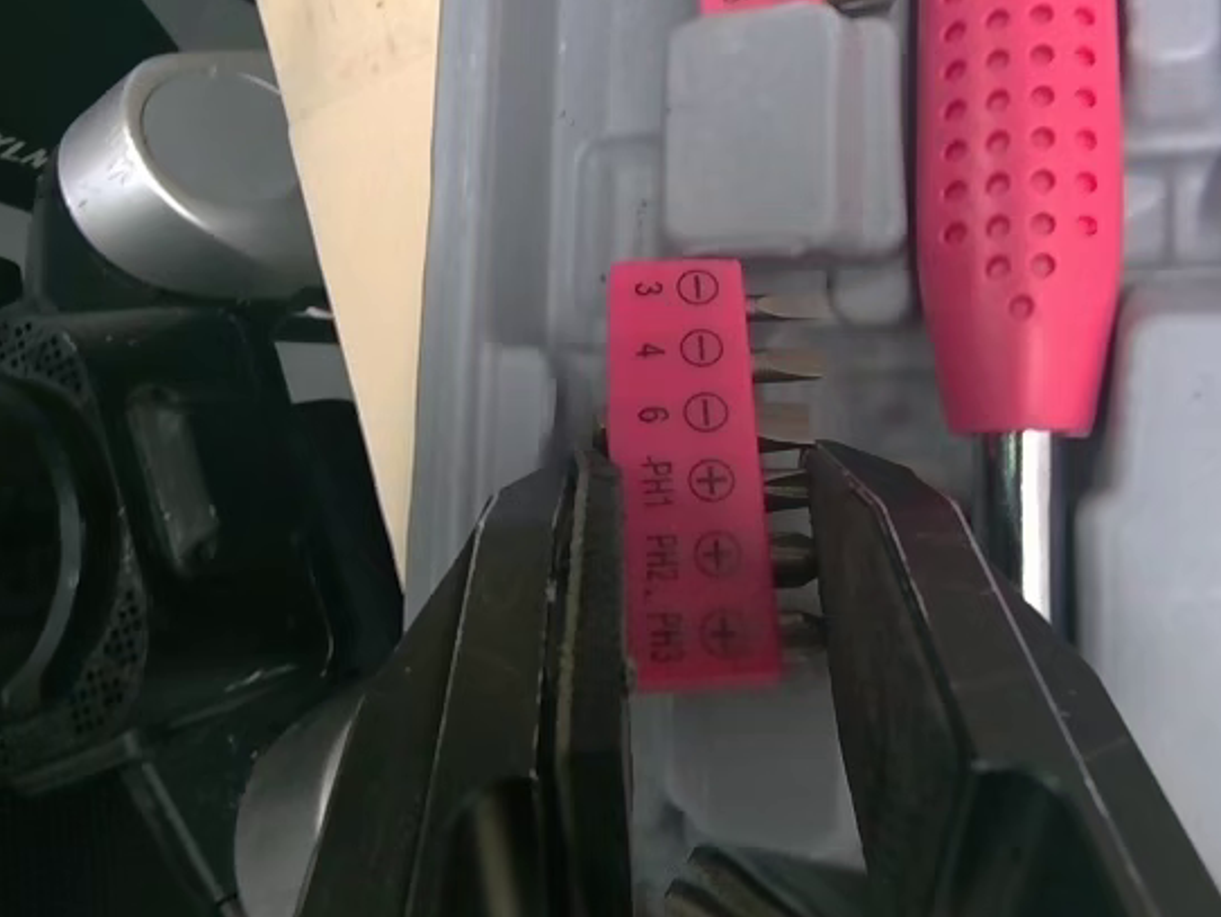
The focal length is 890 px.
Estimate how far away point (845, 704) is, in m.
0.081
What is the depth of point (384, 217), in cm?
15.4
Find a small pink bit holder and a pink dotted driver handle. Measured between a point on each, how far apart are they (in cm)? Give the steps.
Small pink bit holder: pixel (683, 404), depth ≈ 9.7 cm
Pink dotted driver handle: pixel (1019, 131), depth ≈ 9.8 cm
Offset across the image ≈ 4.8 cm
Depth offset = 9.8 − 9.7 = 0.1 cm
Distance = √(offset across the image² + depth offset²) = √(4.8² + 0.1²) = 4.8 cm
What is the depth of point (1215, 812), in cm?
9.2
